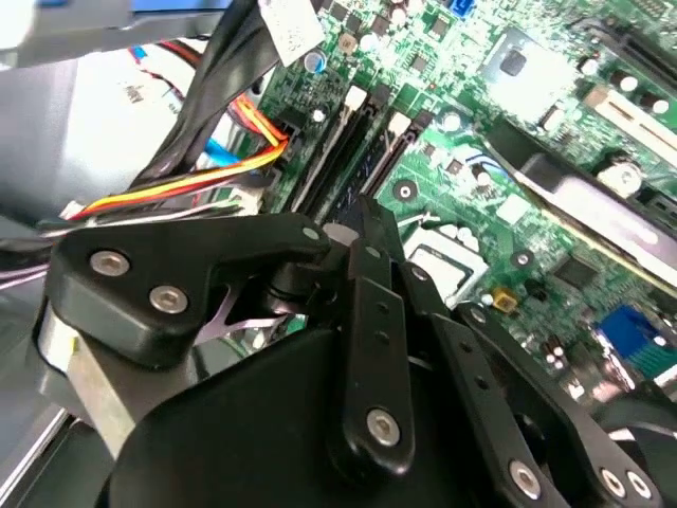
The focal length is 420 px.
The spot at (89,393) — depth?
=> Along the camera's viewing axis, the spot at (89,393) is 2.8 inches out.
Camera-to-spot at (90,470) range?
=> Along the camera's viewing axis, the spot at (90,470) is 9.9 inches out.
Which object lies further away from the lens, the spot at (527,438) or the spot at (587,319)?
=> Seen from the camera, of the spot at (527,438) and the spot at (587,319) the further one is the spot at (587,319).
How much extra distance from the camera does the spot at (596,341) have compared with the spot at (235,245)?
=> Behind the spot at (235,245), at a greater camera distance, sits the spot at (596,341), by 5.8 inches.
